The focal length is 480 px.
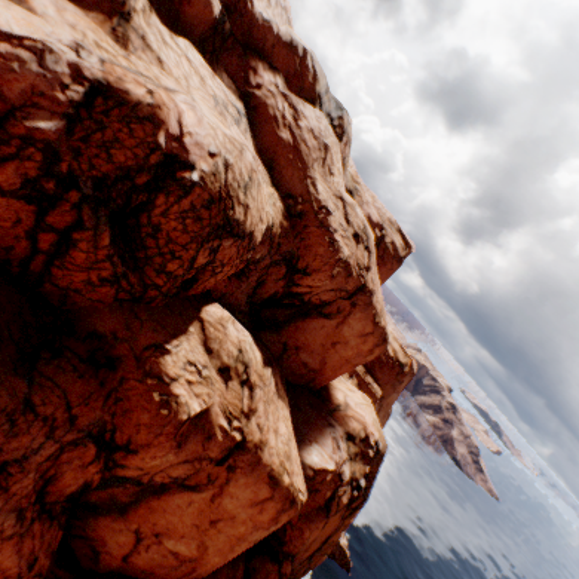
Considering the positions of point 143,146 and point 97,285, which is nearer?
point 143,146

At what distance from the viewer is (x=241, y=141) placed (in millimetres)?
22700

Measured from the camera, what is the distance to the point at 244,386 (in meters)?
24.4

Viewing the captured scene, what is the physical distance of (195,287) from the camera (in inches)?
896

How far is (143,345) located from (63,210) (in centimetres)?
683

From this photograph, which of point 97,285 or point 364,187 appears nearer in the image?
point 97,285

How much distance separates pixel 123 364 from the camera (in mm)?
19474

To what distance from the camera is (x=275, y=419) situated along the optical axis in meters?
27.3

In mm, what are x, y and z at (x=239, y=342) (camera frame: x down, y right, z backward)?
(2695, -2724, -24875)

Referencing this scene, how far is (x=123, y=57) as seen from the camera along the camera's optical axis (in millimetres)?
18872

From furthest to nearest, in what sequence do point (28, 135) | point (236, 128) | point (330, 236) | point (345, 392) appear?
point (345, 392)
point (330, 236)
point (236, 128)
point (28, 135)

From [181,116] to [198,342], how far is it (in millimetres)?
10436

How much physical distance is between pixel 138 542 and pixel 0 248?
55.3 feet

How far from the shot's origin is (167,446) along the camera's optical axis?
2040 cm

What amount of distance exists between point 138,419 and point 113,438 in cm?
158

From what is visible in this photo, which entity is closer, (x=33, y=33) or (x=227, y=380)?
(x=33, y=33)

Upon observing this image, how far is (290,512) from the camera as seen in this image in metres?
27.9

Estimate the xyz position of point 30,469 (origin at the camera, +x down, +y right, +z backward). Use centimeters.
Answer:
(671, -971, -1700)

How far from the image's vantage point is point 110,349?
1934 centimetres

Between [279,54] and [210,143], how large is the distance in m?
14.7

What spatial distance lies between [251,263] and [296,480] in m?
12.7

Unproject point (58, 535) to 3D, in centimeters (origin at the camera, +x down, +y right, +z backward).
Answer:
(1067, -1013, -2015)

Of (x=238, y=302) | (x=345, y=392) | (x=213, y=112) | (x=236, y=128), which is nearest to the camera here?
(x=213, y=112)
